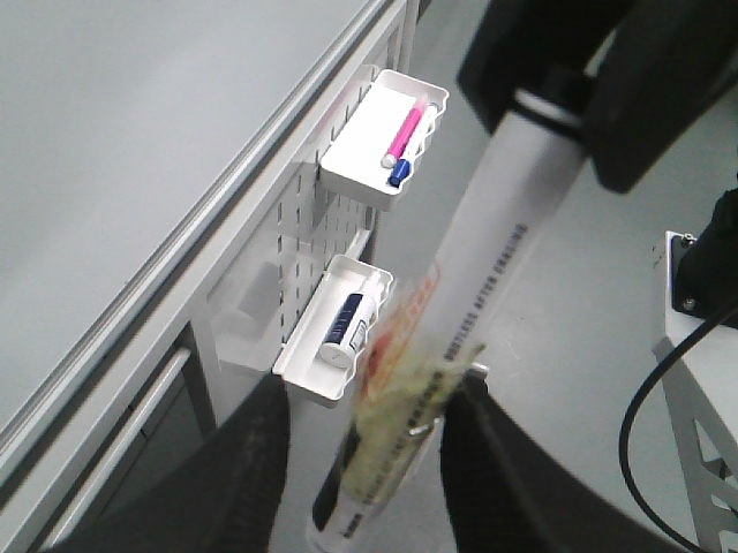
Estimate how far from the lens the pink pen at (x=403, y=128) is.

23.5 inches

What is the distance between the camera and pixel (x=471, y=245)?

3.8 inches

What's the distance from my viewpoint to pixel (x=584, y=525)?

2.6 inches

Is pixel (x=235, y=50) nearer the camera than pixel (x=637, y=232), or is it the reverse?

Pixel (x=235, y=50)

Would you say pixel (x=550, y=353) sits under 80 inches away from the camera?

Yes

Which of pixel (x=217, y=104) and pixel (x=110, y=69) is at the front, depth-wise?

Pixel (x=110, y=69)

